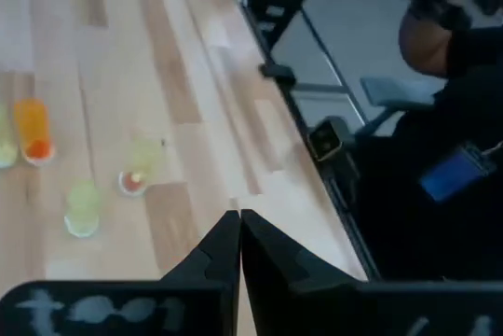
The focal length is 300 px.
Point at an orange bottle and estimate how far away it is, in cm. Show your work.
Location: (32, 120)
Edge pixels: (18, 134), (48, 129)
Size in the image = √((48 - 18)² + (134 - 129)²) = 30 px
True size ≈ 2.4 cm
Depth = focal length · true size / size in the image = 300 · 2.4 / 30 = 24.0 cm
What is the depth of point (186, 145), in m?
0.342
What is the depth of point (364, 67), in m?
2.159
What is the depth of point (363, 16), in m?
2.536
